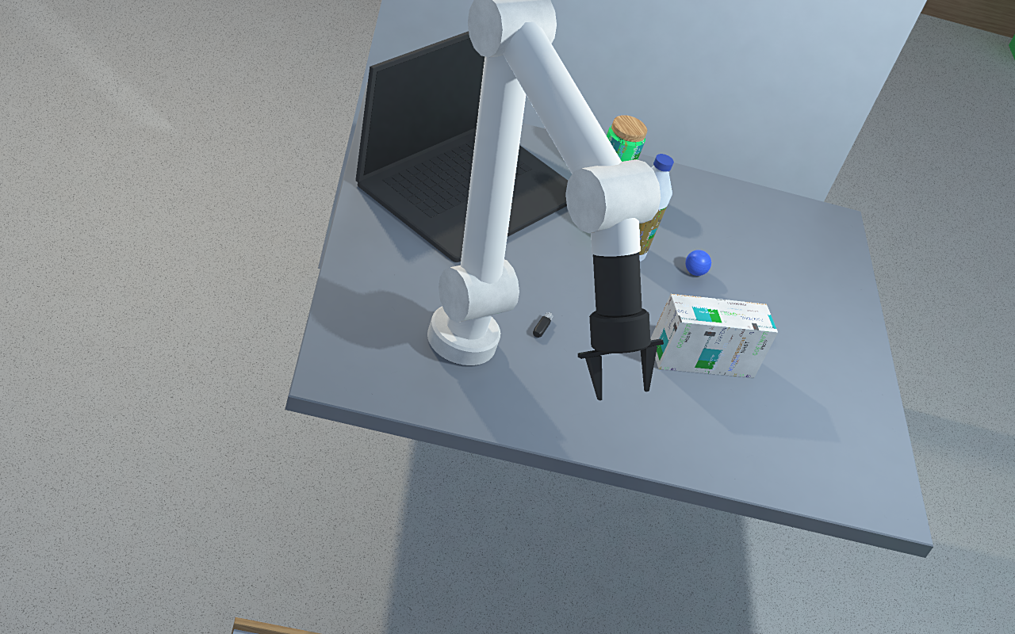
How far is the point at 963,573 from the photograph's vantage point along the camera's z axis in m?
3.021

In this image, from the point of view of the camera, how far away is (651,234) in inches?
94.51

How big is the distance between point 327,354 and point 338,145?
1561mm

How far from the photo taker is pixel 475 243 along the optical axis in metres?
2.037

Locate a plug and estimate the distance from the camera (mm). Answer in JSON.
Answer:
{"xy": [542, 325], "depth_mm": 2226}

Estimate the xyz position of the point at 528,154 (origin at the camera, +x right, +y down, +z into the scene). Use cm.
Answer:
(3.7, -28.5, 256.5)

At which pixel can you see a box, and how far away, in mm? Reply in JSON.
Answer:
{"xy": [714, 336], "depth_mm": 2212}

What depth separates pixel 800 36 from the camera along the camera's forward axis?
9.067 feet

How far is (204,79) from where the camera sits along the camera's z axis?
11.843 ft

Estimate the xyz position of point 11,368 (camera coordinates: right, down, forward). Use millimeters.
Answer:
(-933, 98, 2746)

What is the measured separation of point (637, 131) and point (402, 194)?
0.427m

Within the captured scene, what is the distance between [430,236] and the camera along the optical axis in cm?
231.9

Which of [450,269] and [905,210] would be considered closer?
[450,269]

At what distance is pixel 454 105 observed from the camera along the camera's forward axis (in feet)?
8.143

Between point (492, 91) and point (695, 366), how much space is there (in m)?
0.582

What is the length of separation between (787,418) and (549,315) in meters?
0.398

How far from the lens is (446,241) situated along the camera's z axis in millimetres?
2320

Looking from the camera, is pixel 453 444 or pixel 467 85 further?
pixel 467 85

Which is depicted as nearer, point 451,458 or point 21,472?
point 21,472
